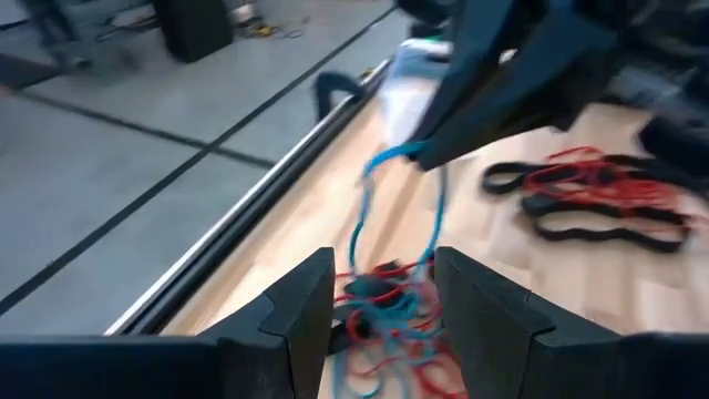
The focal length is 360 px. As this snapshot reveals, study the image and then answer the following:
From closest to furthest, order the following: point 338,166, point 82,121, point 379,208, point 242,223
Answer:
point 242,223, point 379,208, point 338,166, point 82,121

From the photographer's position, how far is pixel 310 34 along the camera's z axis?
3.41 meters

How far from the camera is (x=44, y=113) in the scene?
2482 mm

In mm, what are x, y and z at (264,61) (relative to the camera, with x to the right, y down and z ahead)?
(-775, -1179, 2991)

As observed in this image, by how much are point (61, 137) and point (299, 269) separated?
2.87 meters

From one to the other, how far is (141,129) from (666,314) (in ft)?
8.64

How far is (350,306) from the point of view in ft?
0.95

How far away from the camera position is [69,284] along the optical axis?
141.0cm

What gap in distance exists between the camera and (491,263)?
1.116ft

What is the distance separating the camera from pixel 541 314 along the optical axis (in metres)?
0.07

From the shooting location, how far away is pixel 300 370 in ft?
0.21

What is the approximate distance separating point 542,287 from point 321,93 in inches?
17.40

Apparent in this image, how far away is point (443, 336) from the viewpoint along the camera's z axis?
0.28m

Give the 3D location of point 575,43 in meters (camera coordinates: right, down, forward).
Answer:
(0.078, -0.057, 0.127)

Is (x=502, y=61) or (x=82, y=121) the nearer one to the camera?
(x=502, y=61)

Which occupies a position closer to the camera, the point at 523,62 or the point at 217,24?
the point at 523,62

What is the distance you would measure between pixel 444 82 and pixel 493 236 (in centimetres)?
25.4

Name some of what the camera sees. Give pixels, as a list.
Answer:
- long teal strand [441,204]
